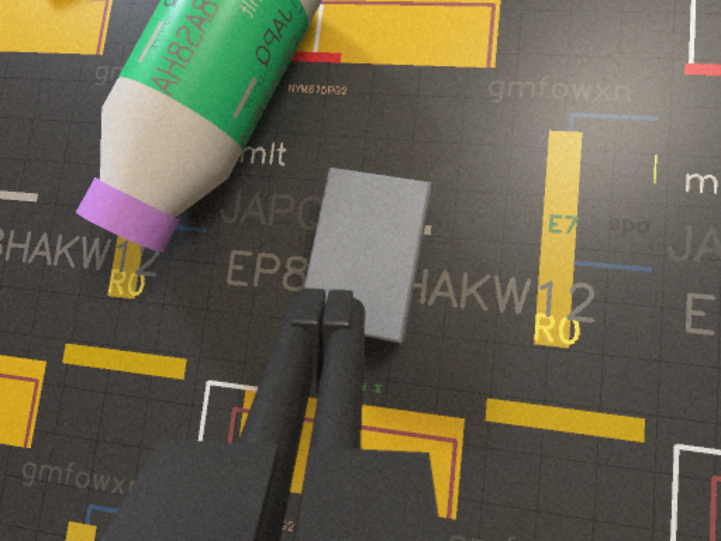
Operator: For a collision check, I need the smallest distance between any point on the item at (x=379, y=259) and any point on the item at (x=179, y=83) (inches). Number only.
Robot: 1.3
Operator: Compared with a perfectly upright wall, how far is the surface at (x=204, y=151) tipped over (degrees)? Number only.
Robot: 28
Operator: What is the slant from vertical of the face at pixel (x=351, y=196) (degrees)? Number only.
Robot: 90
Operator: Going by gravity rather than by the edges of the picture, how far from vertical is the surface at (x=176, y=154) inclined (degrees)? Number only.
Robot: 41
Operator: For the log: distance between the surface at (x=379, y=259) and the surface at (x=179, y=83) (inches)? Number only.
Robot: 3.3
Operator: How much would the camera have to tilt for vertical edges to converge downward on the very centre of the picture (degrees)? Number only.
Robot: 11
